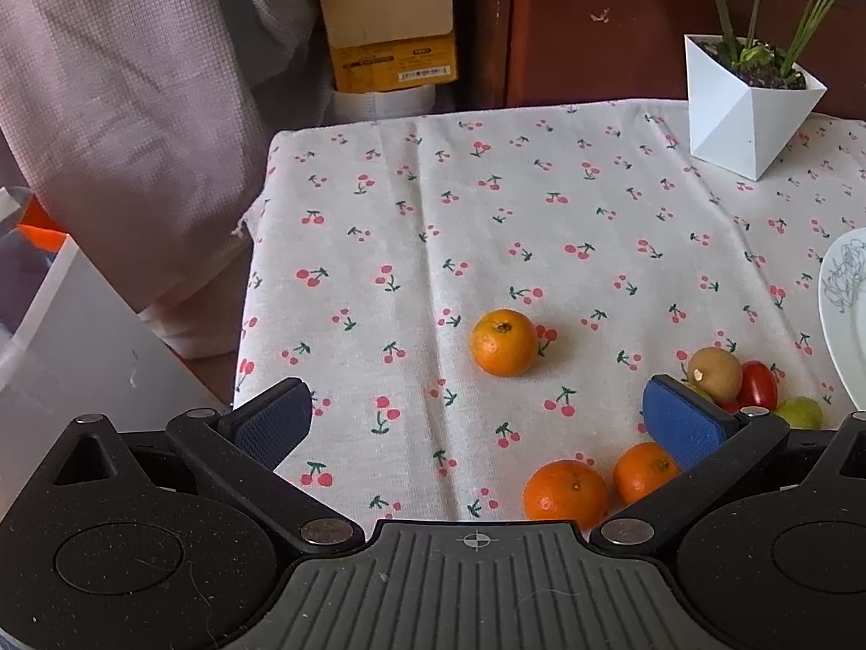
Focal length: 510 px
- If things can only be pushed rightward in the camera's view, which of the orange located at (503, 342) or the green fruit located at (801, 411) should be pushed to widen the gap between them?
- The green fruit.
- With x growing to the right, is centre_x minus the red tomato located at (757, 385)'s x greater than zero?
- No.
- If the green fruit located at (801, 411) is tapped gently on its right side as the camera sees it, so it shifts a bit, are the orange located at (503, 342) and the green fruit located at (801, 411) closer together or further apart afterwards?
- Closer together.
